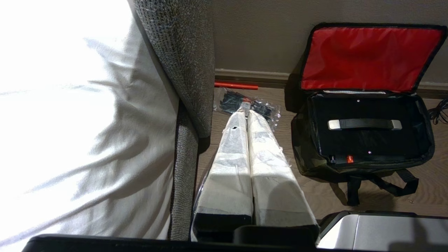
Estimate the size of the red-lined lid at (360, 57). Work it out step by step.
Actual size ≈ 31.9 cm
Edge pixels: (305, 56), (431, 59)
Size in pixels = √((431 - 305)² + (59 - 56)²) = 126 px
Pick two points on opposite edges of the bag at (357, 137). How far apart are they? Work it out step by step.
Actual size ≈ 50.4 cm
Edge pixels: (350, 205), (370, 24)
Size in pixels = √((370 - 350)² + (205 - 24)²) = 182 px
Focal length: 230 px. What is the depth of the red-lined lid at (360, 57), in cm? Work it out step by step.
Depth = focal length · actual size / size in pixels = 230 · 31.9 / 126 = 58.2 cm
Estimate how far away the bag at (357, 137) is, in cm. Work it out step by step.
Depth = focal length · actual size / size in pixels = 230 · 50.4 / 182 = 63.7 cm
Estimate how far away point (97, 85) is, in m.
0.209
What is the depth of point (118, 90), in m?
0.226
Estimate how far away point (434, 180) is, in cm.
70.6
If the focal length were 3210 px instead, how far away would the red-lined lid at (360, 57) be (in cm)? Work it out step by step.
Depth = focal length · actual size / size in pixels = 3210 · 31.9 / 126 = 812.7 cm
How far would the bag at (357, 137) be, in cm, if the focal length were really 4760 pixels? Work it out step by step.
Depth = focal length · actual size / size in pixels = 4760 · 50.4 / 182 = 1318.2 cm
